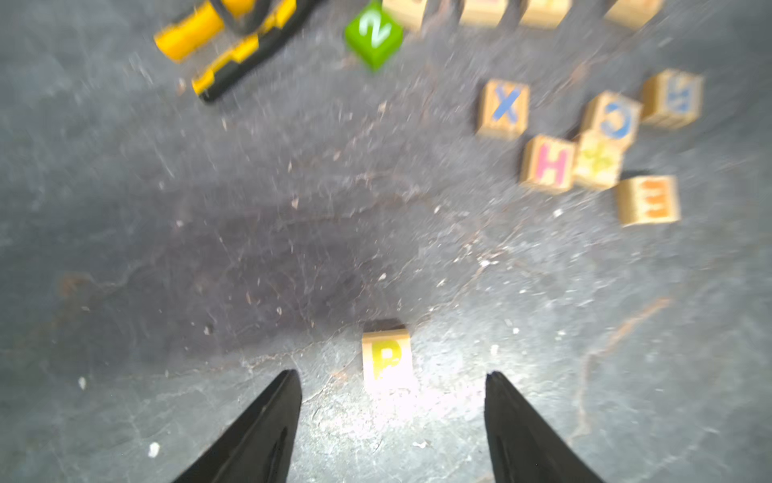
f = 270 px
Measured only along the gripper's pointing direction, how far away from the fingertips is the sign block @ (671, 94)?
153 mm more.

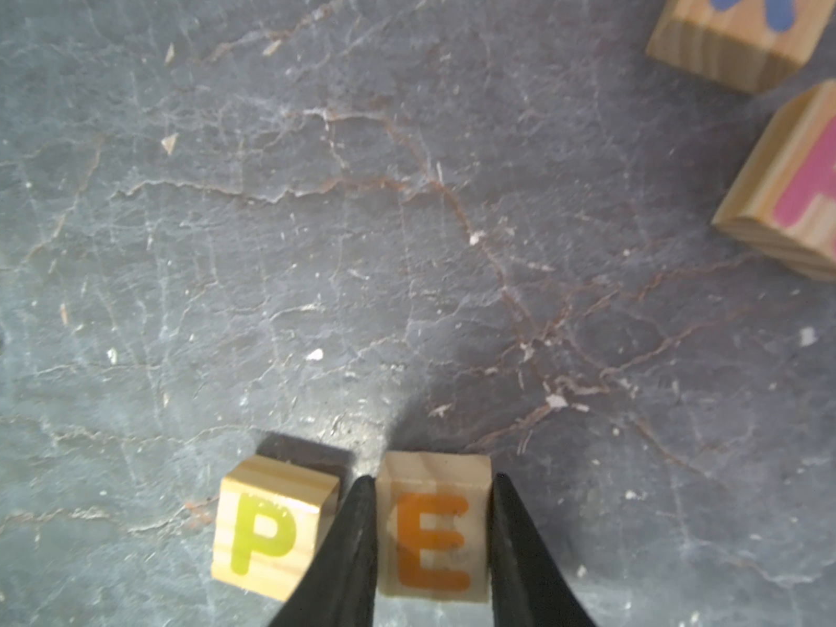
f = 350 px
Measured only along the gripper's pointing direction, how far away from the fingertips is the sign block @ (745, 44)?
30 mm more.

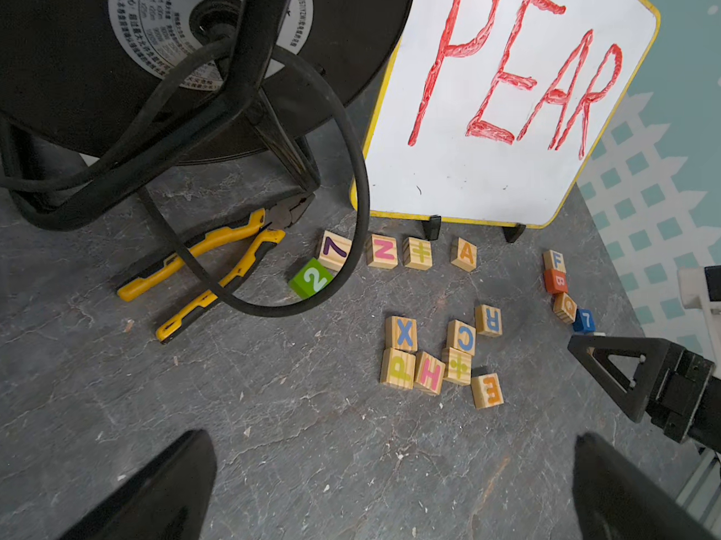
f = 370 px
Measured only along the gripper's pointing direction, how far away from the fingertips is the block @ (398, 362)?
200 mm more.

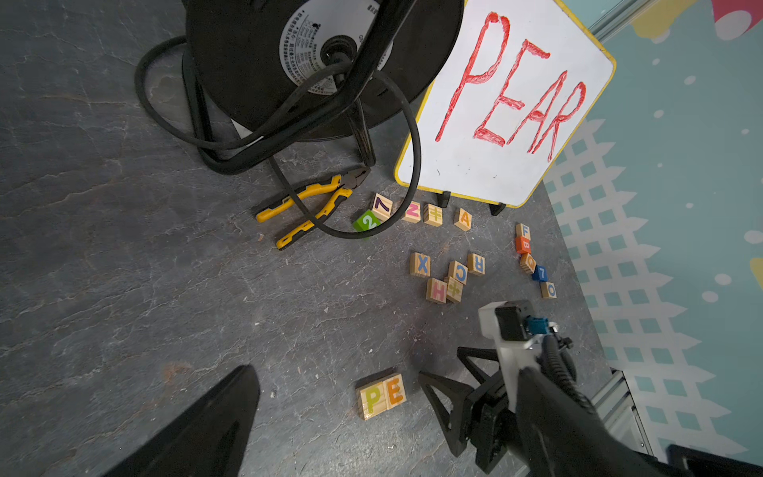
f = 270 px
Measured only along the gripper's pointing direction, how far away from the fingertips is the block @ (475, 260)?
333 mm more.

